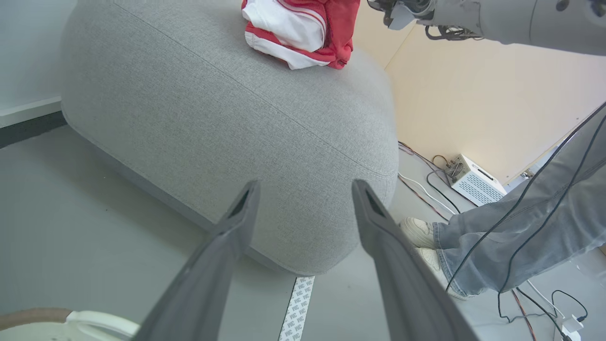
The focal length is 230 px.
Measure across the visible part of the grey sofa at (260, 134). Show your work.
Real span ≈ 53.7 cm
Edges: (61, 50), (394, 191)
Apparent span = √((394 − 61)² + (191 − 50)²) = 362 px
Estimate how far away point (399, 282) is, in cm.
6.7
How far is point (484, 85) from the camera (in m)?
1.117
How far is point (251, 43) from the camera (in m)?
0.327
